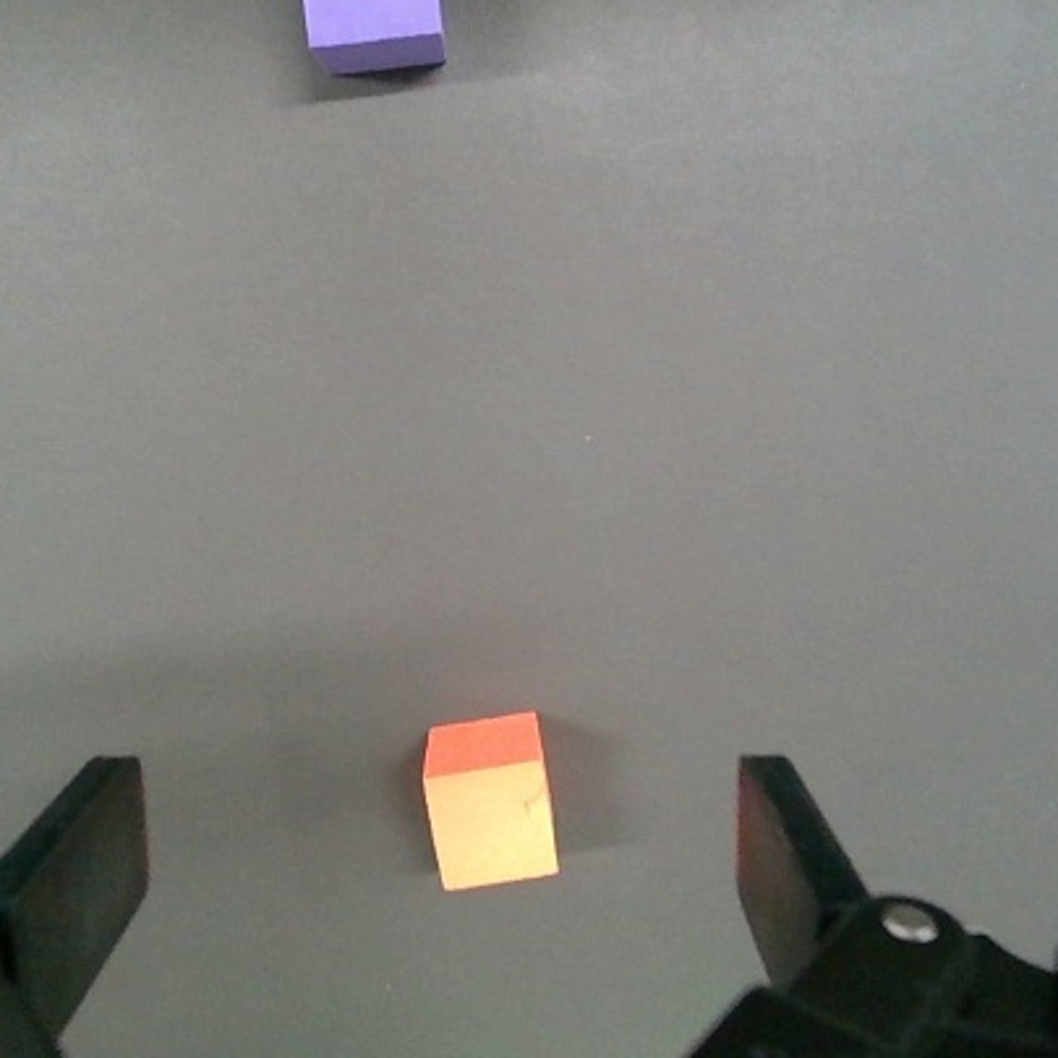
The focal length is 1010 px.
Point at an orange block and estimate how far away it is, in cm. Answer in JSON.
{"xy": [484, 769], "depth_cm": 51.0}
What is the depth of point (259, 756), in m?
0.569
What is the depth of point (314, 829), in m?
0.575
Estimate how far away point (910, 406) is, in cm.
54.0
